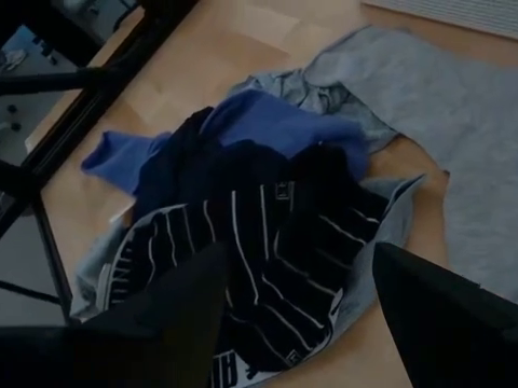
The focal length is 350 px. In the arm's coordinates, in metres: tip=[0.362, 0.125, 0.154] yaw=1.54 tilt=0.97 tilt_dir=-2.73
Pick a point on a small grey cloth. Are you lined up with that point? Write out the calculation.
Small grey cloth: pixel (490, 116)
Where the gripper would land if lowered straight down: (408, 319)
Gap right in the image ≈ 0.079 m
Gap up in the image ≈ 0.131 m
Image right, in the arm's axes = (cos(yaw), sin(yaw)) = (cos(1.54), sin(1.54)) = (0.031, 1.000)
Image up, in the arm's axes = (-sin(yaw), cos(yaw)) = (-1.000, 0.031)
Move = gap right × image right + gap up × image up = 0.079 × (0.031, 1.000) + 0.131 × (-1.000, 0.031) = (-0.129, 0.083) m
Target = tip + move = (0.362, 0.125) + (-0.129, 0.083) = (0.233, 0.208) m
Length of the move = √((-0.129)² + 0.083²) = 0.153 m
Lined up (within 0.02 m)? 0.153 ≥ 0.02, so no
